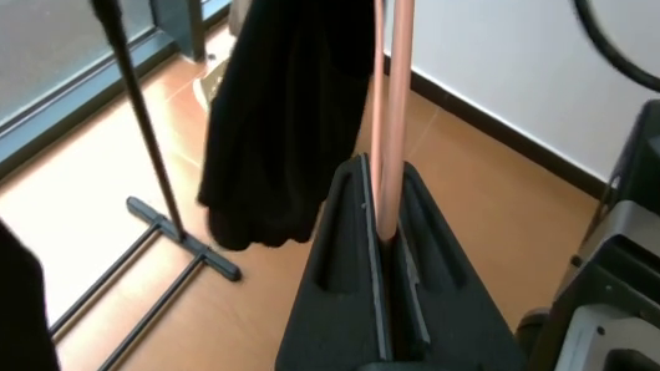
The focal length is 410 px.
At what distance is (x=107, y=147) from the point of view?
1.314 m

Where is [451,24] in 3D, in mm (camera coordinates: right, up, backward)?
(419, 554, -1367)

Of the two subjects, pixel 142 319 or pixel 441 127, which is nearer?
pixel 142 319

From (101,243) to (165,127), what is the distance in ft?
1.434

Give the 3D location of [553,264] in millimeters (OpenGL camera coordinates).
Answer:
(756, -268, -1323)

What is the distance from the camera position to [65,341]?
3.350 feet

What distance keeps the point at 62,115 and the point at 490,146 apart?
148.8 centimetres

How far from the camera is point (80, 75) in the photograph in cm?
138.1

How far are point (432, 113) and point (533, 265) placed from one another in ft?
2.200

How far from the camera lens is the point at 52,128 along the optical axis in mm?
1280

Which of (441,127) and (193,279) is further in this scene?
(441,127)

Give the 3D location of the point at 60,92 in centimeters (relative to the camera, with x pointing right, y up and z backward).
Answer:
(-87.8, 30.3, -134.0)

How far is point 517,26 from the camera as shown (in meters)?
1.245

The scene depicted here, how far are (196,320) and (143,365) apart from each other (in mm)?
156

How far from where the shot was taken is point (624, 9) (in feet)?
3.447

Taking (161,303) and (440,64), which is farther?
(440,64)

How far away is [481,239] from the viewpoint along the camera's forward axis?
132.8 cm

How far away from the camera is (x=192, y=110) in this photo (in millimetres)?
1441

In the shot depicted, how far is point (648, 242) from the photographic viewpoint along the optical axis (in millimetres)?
379

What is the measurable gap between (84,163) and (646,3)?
1.664 m

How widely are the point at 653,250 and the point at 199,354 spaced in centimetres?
100.5
